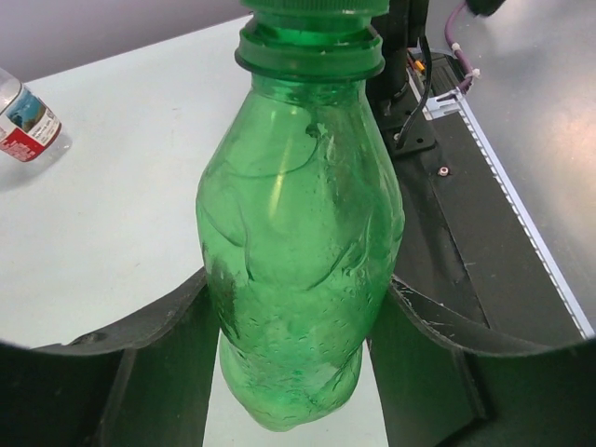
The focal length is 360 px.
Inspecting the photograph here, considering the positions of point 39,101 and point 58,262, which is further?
point 39,101

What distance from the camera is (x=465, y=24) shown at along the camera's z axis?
443 millimetres

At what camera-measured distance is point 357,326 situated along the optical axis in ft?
0.356

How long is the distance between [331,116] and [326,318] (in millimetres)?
54

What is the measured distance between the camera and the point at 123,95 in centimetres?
51.5

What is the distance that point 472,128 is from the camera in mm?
368

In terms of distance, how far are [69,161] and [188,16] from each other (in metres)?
0.316

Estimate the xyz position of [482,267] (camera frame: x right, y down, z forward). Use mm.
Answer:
(149, 34, 298)

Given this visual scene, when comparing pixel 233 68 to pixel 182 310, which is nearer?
pixel 182 310

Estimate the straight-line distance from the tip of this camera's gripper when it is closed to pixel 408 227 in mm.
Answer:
206

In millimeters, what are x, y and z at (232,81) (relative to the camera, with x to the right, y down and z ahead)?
(-92, -193, 482)

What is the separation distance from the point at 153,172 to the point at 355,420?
340 millimetres

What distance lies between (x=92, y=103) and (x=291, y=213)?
554 mm

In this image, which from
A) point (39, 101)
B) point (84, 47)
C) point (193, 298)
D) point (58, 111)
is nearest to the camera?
point (193, 298)

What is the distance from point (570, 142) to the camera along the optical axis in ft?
1.109

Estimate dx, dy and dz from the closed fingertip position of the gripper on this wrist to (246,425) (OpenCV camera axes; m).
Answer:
(-0.041, 0.137, 0.131)

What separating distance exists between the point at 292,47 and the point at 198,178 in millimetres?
357

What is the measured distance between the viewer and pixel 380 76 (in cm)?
36.2

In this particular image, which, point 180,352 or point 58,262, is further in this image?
point 58,262

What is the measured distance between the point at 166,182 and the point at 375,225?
1.220 feet

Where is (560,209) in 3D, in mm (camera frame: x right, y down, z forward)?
(223, -14, 310)

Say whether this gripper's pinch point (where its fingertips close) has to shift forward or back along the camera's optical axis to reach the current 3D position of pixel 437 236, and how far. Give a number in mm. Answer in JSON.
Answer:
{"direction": "forward", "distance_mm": 170}

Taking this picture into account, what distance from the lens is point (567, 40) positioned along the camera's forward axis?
398 mm

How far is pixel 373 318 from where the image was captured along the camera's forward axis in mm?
117

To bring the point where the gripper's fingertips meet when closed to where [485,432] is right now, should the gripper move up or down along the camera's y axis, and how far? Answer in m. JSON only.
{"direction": "down", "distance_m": 0.017}

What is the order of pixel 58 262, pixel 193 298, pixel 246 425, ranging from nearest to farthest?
1. pixel 193 298
2. pixel 246 425
3. pixel 58 262

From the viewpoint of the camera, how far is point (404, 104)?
1.277ft
